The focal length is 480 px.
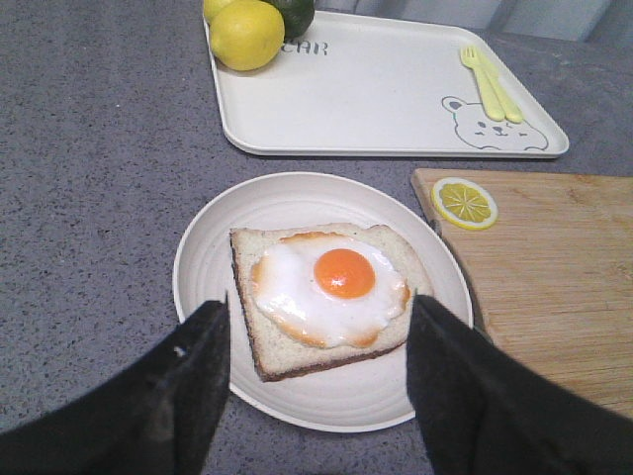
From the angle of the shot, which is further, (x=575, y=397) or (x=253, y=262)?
(x=253, y=262)

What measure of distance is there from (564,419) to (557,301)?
34.0 centimetres

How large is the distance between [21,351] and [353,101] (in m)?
0.377

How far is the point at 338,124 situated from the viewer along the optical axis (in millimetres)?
486

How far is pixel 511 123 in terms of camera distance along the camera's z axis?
559mm

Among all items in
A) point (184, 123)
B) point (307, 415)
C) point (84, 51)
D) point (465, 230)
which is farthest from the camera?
point (84, 51)

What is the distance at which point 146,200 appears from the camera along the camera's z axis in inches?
14.34

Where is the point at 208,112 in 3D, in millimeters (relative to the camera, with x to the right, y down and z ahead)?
(-101, -96, 450)

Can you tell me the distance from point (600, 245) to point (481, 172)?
0.393 ft

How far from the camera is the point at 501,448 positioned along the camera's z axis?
74 mm

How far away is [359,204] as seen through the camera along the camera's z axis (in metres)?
0.391

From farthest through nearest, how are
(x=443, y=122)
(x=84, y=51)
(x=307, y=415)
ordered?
1. (x=443, y=122)
2. (x=84, y=51)
3. (x=307, y=415)

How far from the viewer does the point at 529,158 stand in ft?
1.716

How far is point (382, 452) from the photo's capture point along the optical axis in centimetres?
28.0

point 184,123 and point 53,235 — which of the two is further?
point 184,123

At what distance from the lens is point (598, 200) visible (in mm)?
474

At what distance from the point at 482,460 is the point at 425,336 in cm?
2.7

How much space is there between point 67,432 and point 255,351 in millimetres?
226

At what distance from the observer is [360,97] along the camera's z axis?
529 mm

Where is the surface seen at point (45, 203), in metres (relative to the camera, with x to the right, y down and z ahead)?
(-0.190, -0.009, 0.341)

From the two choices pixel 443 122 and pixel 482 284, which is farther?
pixel 443 122

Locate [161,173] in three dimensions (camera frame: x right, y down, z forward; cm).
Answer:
(-12.4, -3.3, 38.6)

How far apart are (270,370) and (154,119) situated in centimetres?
25.6
